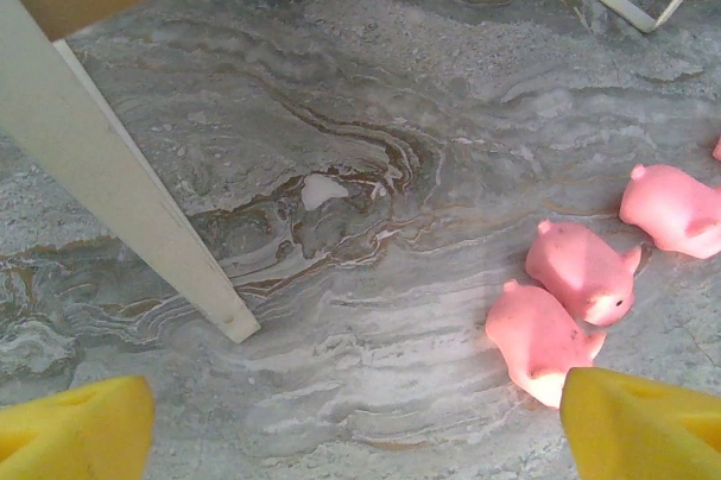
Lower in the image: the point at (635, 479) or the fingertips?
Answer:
the point at (635, 479)
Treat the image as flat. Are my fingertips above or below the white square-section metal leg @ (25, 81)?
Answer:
below
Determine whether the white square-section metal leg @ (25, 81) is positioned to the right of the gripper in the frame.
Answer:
no
